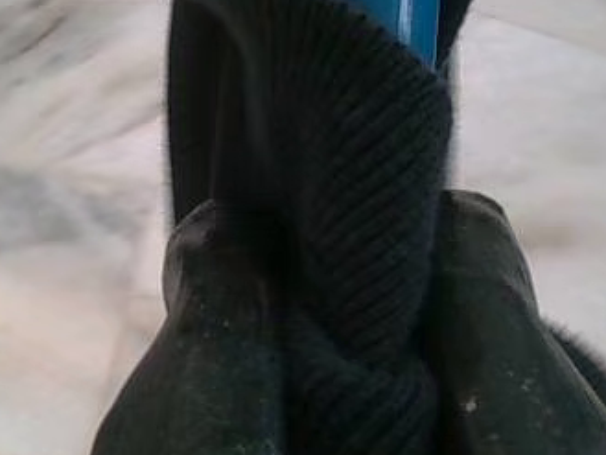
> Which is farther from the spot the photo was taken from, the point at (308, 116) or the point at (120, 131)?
The point at (120, 131).
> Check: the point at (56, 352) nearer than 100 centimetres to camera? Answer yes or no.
Yes.
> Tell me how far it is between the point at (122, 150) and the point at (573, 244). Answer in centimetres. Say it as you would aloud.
Fifty-six centimetres.
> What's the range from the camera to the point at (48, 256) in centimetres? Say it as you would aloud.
Eighty-four centimetres.
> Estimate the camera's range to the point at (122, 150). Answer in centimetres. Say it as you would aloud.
Ninety-two centimetres.
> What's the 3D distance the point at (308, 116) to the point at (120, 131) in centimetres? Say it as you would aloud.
Ninety-one centimetres.
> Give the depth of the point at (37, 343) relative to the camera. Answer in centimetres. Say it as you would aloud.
Eighty centimetres.
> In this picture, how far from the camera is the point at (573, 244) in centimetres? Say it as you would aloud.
Eighty-seven centimetres.
